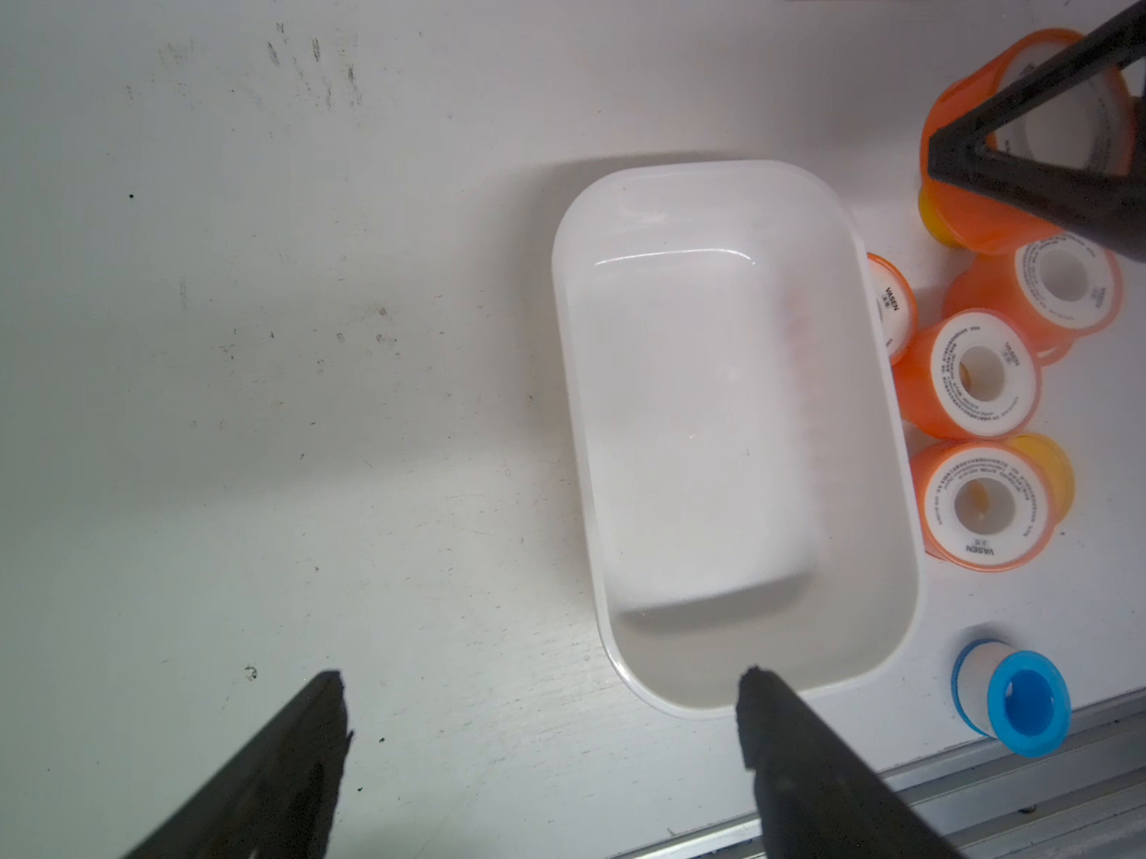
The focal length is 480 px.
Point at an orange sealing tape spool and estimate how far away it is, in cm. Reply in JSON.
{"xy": [965, 374], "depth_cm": 29.8}
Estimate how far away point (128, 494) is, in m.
0.254
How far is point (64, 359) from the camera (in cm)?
25.8
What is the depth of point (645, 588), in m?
0.278
